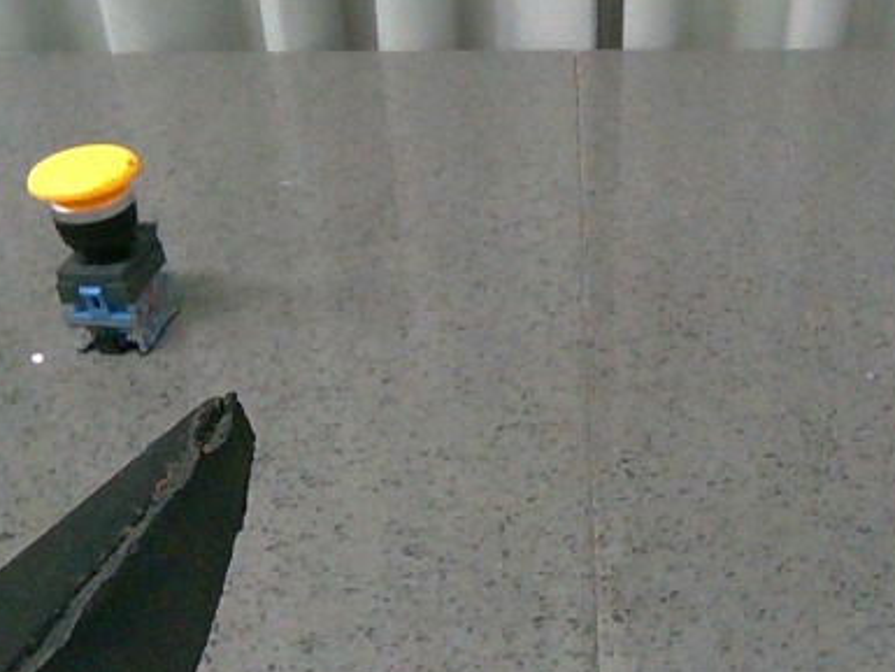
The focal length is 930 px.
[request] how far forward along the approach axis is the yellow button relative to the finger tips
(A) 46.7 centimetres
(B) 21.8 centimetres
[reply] (B) 21.8 centimetres
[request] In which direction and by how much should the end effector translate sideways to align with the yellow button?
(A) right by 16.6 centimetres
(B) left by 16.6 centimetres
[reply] (B) left by 16.6 centimetres
